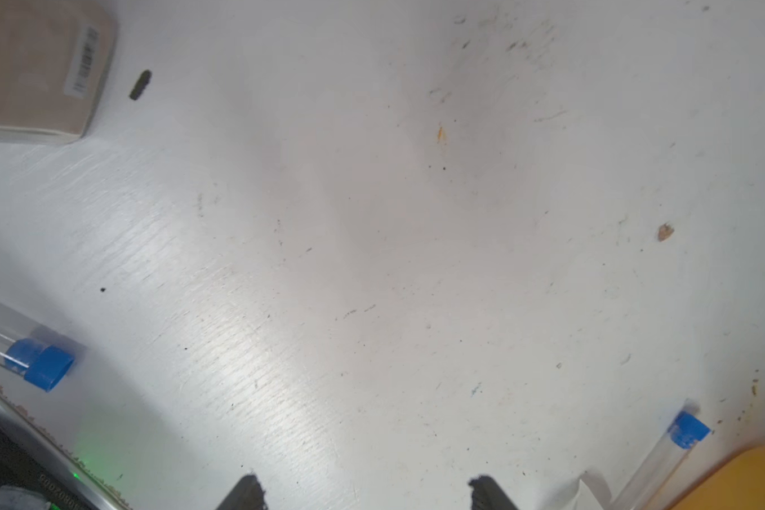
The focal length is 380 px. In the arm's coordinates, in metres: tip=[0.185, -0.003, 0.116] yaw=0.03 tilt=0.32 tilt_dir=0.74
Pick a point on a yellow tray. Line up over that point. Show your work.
Yellow tray: at (742, 507)
Spot straight below the gripper: (293, 318)
Offset right in the image ≈ 0.302 m
Offset up in the image ≈ -0.146 m
Image right, in the arm's axes = (cos(yaw), sin(yaw)) = (cos(0.03), sin(0.03)) = (1.000, 0.030)
Image up, in the arm's axes = (-sin(yaw), cos(yaw)) = (-0.030, 1.000)
Move = offset right · image right + offset up · image up = 0.302 · (1.000, 0.030) + (-0.146) · (-0.030, 1.000) = (0.306, -0.137) m
Goal = tip + move = (0.185, -0.003) + (0.306, -0.137) = (0.491, -0.140) m
Length of the move = √(0.306² + (-0.137)²) = 0.335 m
Lined up to begin with (within 0.02 m)? 0.335 ≥ 0.02, so no
